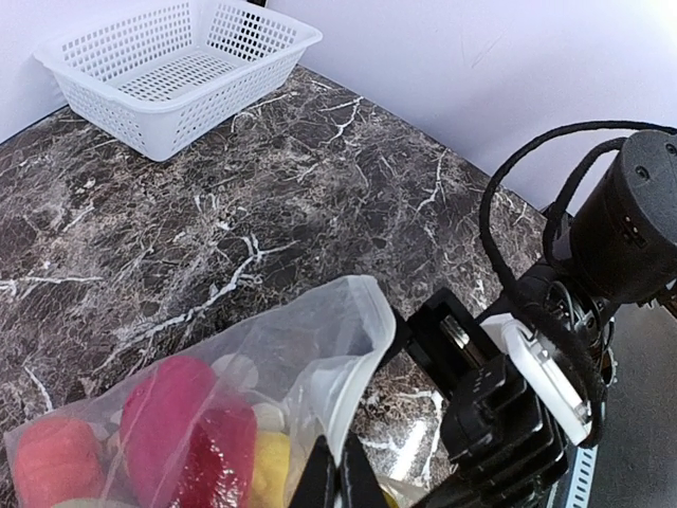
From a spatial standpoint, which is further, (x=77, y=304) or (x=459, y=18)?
(x=459, y=18)

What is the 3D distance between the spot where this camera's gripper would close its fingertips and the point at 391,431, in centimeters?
21.5

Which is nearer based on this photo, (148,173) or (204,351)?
(204,351)

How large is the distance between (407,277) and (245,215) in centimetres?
18.3

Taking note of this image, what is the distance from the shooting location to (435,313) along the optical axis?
0.166m

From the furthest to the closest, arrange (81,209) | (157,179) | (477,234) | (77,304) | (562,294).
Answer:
(477,234), (157,179), (81,209), (77,304), (562,294)

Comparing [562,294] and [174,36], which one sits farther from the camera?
[174,36]

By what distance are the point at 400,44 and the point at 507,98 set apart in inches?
8.43

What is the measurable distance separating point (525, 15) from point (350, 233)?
464 mm

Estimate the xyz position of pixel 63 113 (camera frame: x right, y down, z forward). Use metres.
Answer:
(-0.365, -0.195, 0.379)

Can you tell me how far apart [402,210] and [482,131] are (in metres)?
0.297

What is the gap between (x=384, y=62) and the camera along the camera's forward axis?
0.612 meters

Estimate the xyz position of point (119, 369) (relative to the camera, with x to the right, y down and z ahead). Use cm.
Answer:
(-16.5, 8.9, 24.2)

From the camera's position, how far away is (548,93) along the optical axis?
494mm

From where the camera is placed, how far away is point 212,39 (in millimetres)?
543

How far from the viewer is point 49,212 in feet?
0.969

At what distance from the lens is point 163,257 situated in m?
0.311

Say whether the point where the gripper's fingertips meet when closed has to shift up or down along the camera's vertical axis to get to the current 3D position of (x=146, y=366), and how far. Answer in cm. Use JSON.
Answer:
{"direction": "down", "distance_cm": 3.3}

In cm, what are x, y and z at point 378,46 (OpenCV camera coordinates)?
(9.1, -39.1, 59.7)

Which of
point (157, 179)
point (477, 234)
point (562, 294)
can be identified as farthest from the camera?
point (477, 234)

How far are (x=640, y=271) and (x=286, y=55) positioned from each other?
43.0cm

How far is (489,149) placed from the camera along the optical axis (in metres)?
0.614

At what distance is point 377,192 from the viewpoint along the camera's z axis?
0.451 m

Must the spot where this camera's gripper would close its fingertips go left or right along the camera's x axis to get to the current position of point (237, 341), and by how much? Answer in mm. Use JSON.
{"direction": "left", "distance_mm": 74}

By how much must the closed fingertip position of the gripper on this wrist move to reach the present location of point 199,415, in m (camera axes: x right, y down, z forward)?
(-0.072, 0.031, 0.081)

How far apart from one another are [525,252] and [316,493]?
508mm

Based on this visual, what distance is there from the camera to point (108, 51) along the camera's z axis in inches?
15.57
